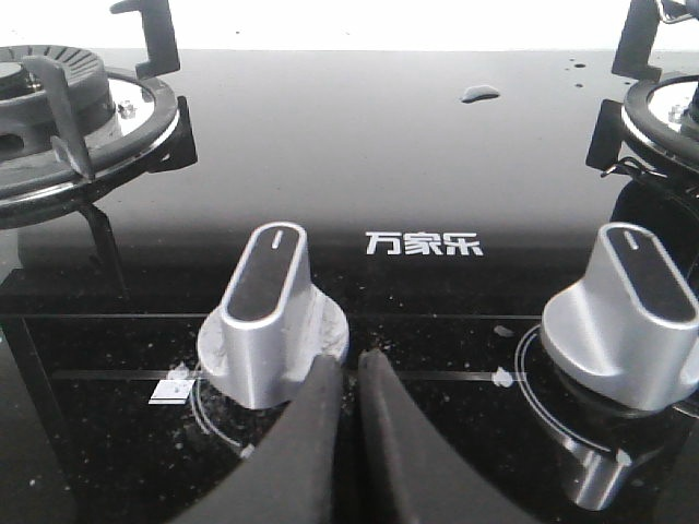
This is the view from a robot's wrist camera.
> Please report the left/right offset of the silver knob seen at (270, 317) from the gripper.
Approximately 1.8 cm to the left.
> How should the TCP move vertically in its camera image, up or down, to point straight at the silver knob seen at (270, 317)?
Up, toward the silver knob seen at (270, 317).
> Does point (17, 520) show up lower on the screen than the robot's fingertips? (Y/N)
Y.
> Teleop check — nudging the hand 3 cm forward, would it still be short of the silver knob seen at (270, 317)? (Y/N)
N
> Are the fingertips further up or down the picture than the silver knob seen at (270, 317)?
In the picture, the fingertips appear further down.
